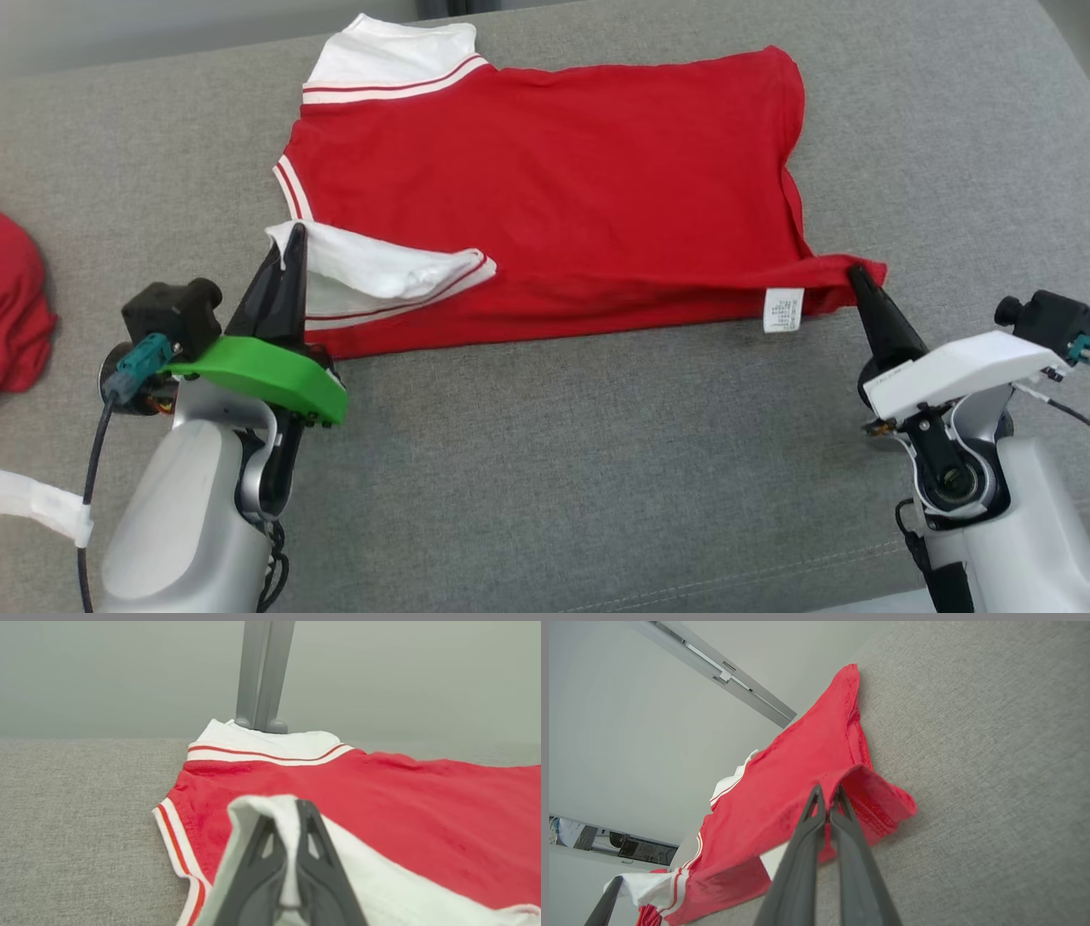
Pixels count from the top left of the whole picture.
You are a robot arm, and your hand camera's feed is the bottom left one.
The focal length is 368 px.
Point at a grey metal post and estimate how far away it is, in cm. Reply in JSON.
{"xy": [271, 624], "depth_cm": 56.8}
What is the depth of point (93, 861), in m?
0.210
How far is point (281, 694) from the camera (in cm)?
64.8
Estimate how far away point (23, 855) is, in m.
0.206
